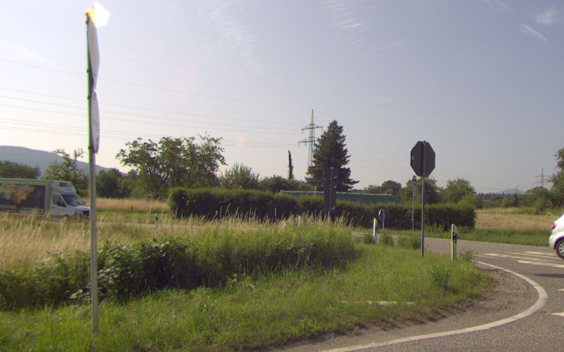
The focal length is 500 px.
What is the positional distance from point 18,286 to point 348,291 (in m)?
4.44

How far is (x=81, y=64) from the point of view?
194 inches

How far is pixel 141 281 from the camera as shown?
7.54 meters

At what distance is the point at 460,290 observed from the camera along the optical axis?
808 cm

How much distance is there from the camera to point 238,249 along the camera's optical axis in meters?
8.60

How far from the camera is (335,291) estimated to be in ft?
23.1

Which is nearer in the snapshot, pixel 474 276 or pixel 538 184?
pixel 474 276

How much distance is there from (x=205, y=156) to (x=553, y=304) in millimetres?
72289

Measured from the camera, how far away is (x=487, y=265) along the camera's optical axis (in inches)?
498

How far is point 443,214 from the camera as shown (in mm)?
30349

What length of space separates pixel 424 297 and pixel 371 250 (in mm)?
6053

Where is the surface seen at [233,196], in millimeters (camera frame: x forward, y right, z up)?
(37805, -3704, -1511)

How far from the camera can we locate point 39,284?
6691mm

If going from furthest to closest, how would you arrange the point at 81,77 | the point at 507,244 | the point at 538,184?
the point at 538,184, the point at 507,244, the point at 81,77

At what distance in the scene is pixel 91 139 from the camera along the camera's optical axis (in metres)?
5.03

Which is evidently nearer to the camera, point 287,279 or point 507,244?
point 287,279

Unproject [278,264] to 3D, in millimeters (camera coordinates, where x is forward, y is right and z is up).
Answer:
(9055, -60, -1565)

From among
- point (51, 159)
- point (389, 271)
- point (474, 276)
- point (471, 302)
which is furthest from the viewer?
point (51, 159)

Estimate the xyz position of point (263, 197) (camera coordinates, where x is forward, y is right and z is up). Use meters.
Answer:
(36.91, -1.31, -1.56)

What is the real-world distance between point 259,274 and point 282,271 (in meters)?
1.17

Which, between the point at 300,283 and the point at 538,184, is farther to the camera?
the point at 538,184

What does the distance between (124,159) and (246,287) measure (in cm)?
5352

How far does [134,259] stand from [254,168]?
53.9 meters
